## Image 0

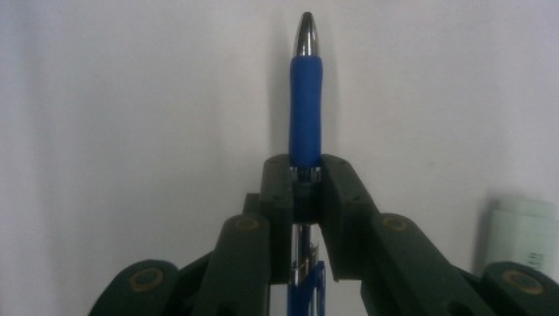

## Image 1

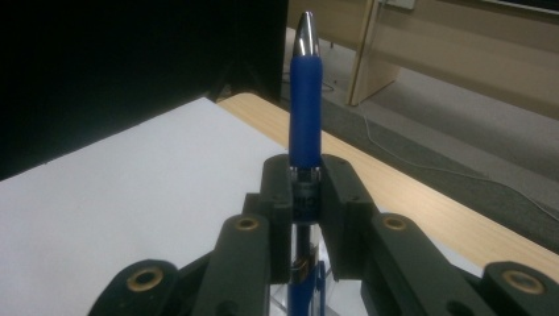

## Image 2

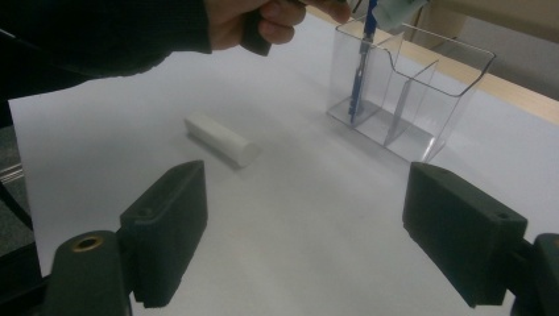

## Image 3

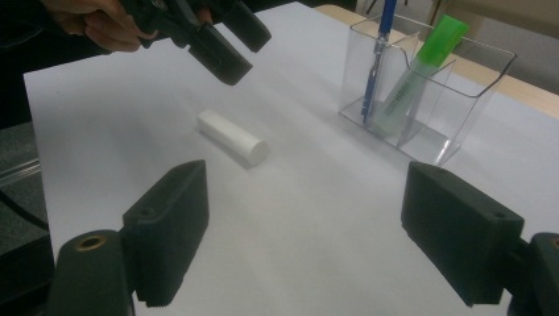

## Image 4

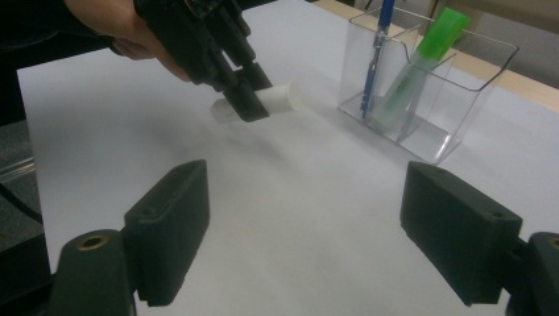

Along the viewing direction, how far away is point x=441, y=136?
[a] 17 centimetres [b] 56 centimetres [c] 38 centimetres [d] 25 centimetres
d

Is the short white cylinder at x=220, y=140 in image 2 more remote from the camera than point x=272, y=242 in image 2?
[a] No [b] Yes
b

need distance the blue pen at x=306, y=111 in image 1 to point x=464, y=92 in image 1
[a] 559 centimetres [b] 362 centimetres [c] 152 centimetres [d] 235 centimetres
d

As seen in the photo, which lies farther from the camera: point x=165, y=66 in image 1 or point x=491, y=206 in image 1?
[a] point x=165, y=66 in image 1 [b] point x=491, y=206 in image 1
b

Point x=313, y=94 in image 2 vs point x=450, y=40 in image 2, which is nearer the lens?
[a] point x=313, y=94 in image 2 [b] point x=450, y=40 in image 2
b

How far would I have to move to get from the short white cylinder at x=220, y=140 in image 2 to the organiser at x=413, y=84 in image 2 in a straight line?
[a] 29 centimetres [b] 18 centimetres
b

